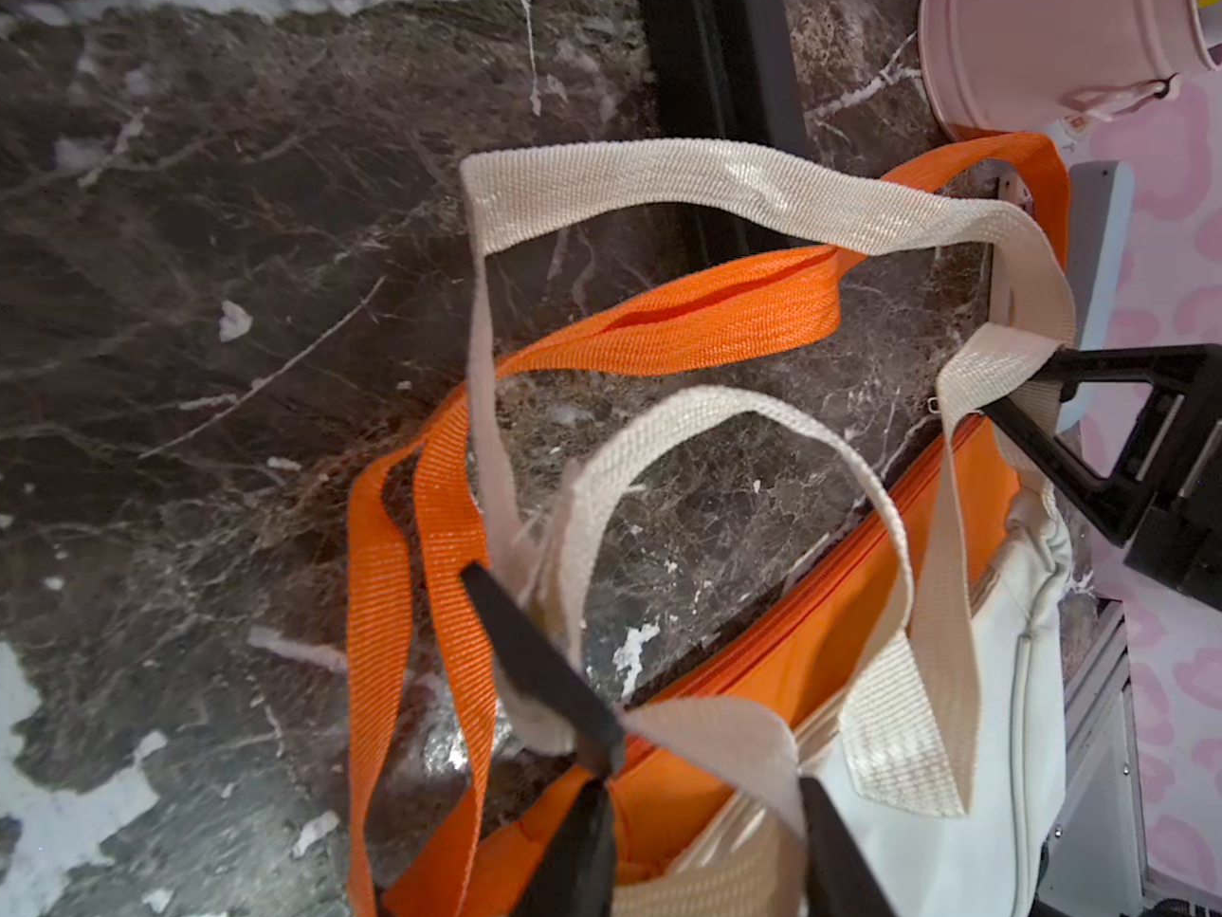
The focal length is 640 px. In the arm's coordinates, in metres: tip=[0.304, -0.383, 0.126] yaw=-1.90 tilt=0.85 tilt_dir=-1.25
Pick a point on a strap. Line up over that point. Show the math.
Strap: pixel (974, 369)
Going straight down, the gripper lands at: (456, 657)
Error right in the image ≈ 0.170 m
Error up in the image ≈ 0.078 m
Image right, in the arm's axes = (cos(yaw), sin(yaw)) = (cos(-1.90), sin(-1.90)) = (-0.323, -0.946)
Image up, in the arm's axes = (-sin(yaw), cos(yaw)) = (0.946, -0.323)
Move = error right × image right + error up × image up = 0.170 × (-0.323, -0.946) + 0.078 × (0.946, -0.323) = (0.019, -0.186) m
New position = tip + move = (0.304, -0.383) + (0.019, -0.186) = (0.323, -0.569) m
Distance to move = √(0.019² + (-0.186)²) = 0.187 m
Lined up to begin with (within 0.02 m)? 0.187 ≥ 0.02, so no
